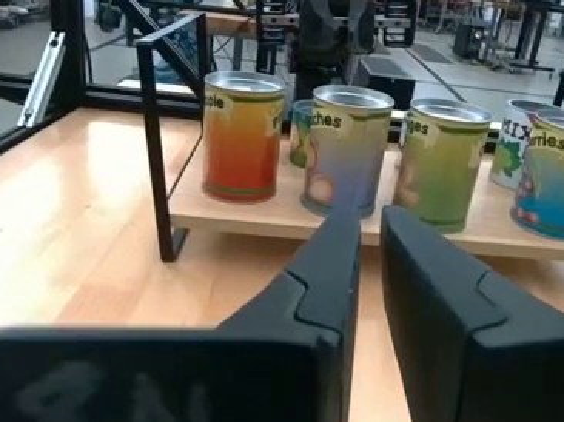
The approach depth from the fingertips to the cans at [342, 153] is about 28.5 cm.
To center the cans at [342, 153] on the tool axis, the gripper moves 0.6 cm right and 8.6 cm down.
